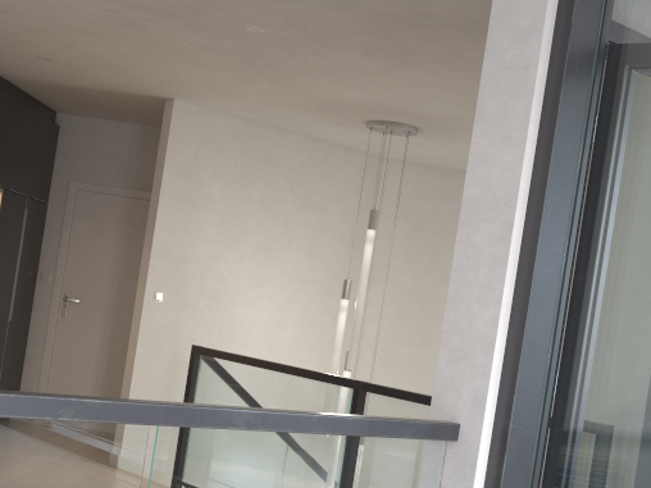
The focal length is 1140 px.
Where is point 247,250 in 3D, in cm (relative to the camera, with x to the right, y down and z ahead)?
(-60, 5, 878)

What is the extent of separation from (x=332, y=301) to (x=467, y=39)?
4.35 meters

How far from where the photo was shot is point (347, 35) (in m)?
5.61

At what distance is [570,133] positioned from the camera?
3.21 meters

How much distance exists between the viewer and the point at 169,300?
8.32 m

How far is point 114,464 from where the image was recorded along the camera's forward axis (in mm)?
2452

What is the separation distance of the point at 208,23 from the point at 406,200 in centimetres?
421

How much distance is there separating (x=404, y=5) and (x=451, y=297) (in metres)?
2.04

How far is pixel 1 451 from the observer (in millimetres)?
2270

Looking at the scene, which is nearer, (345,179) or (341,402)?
(341,402)

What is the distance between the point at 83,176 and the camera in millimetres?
9864

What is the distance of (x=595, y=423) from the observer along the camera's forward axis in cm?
307

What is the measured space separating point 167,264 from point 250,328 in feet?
3.12

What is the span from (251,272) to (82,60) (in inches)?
89.5

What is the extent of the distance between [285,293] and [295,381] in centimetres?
250

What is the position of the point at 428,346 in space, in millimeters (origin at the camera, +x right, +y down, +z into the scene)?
(876, 874, 9655)

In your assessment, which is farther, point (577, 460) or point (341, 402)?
point (341, 402)

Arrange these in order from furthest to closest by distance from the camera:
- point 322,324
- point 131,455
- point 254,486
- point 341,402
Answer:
point 322,324
point 341,402
point 254,486
point 131,455

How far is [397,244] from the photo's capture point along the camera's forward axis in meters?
9.72

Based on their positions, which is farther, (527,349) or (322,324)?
(322,324)

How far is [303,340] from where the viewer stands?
30.3ft

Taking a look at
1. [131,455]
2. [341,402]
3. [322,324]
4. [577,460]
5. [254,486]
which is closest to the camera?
[131,455]

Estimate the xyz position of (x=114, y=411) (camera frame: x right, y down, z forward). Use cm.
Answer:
(-45, 36, 242)
